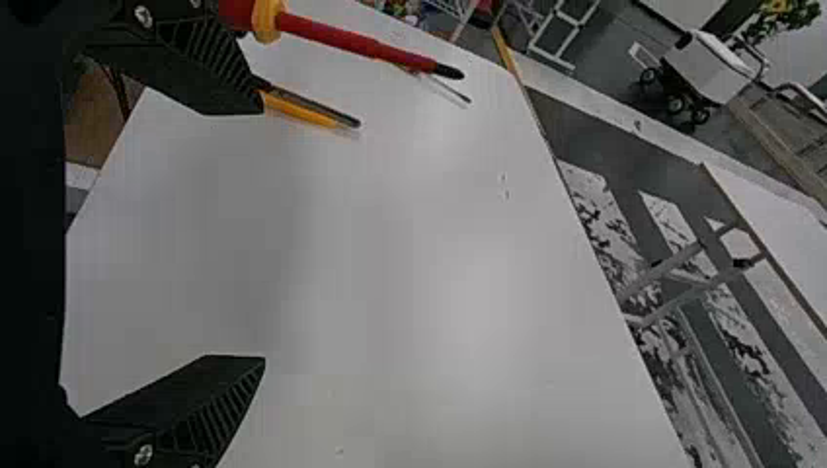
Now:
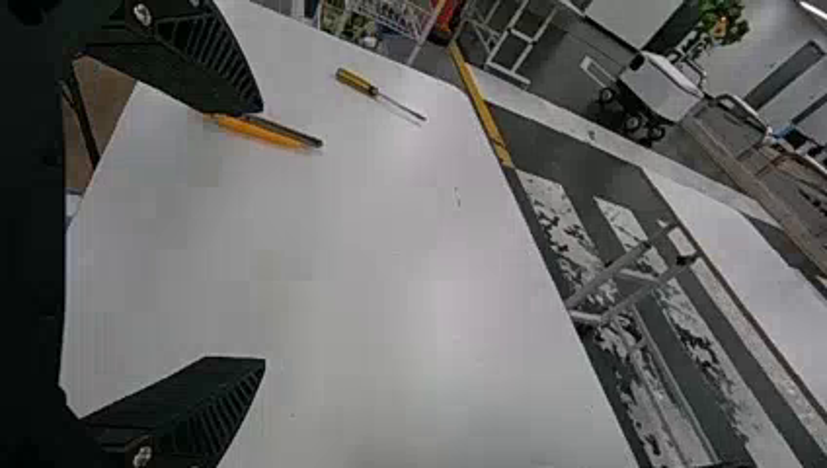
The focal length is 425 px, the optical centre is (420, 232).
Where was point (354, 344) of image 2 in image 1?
[391, 350]
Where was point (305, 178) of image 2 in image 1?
[342, 162]
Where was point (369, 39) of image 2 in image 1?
[410, 18]
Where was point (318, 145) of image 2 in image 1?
[357, 125]
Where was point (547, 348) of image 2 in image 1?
[604, 361]
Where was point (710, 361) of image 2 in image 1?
[760, 371]
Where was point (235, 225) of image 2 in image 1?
[265, 211]
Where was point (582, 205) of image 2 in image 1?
[625, 199]
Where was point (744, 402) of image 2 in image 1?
[796, 418]
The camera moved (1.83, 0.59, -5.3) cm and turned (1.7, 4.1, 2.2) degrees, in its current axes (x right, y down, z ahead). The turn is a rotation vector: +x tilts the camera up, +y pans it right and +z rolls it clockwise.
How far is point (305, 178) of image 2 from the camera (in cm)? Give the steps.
Same point in image 1: (342, 162)
Lens distortion: small
Corrected for the turn = (342, 162) rotated by (-1.7, -4.1, -2.2) degrees = (308, 178)
Shift in x = 308 − 305 = 3 px, too small to triangulate
Depth by eye ≈ 54.3 cm
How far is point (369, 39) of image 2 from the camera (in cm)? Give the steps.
Same point in image 1: (410, 18)
Lens distortion: small
Corrected for the turn = (410, 18) rotated by (-1.7, -4.1, -2.2) degrees = (372, 34)
Shift in y = 34 − 39 = -5 px, too small to triangulate
Depth by eye ≈ 151.3 cm
